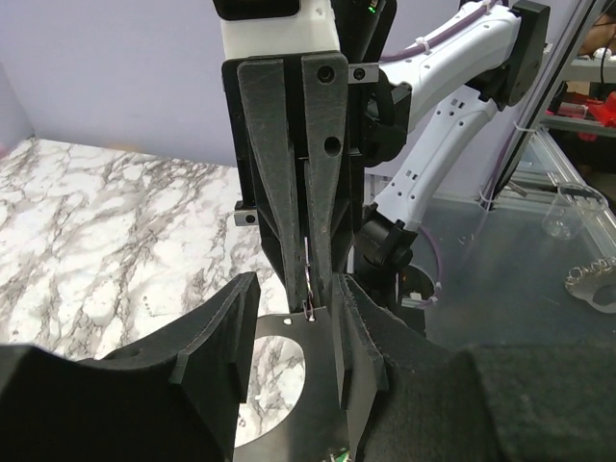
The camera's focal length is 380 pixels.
What's the distance to the spot at pixel x=101, y=301 from the camera position (centimeters)? -> About 55.6 centimetres.
Who's closer to the camera, the spot at pixel x=160, y=298 or the spot at pixel x=553, y=111? -> The spot at pixel x=160, y=298.
Could you figure out which of the spot at pixel x=333, y=291 and the spot at pixel x=468, y=323 is farther away? -> The spot at pixel x=468, y=323.
